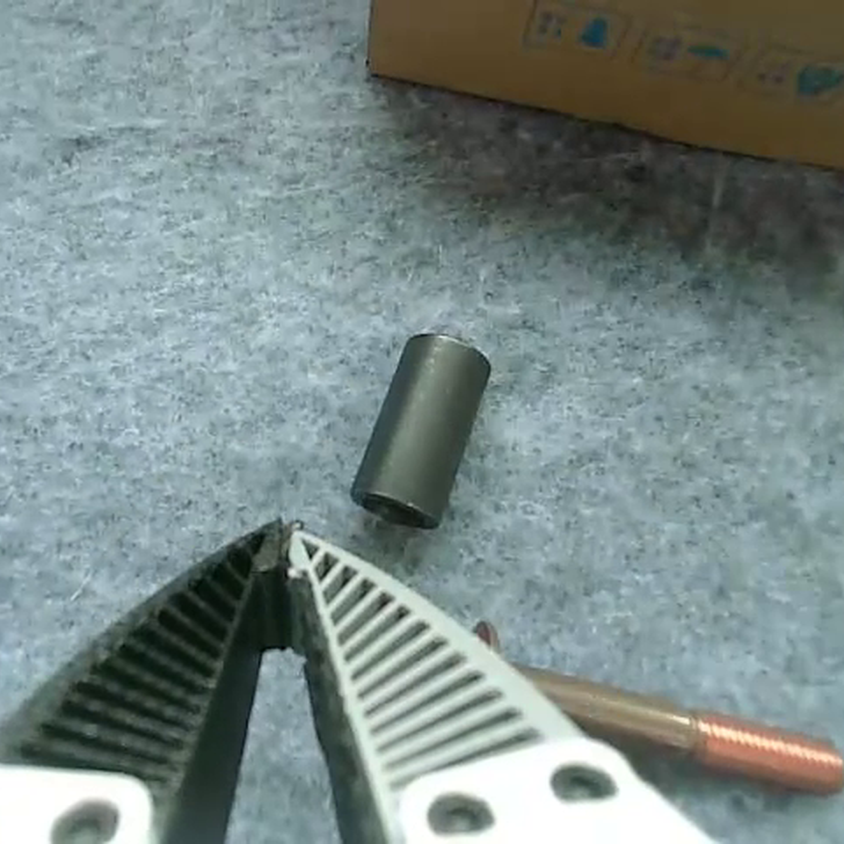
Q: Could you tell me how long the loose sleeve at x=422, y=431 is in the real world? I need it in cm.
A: 3.6cm
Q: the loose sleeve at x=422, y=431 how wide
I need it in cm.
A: 1.7cm
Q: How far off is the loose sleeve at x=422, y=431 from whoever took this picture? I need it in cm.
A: 14.6cm
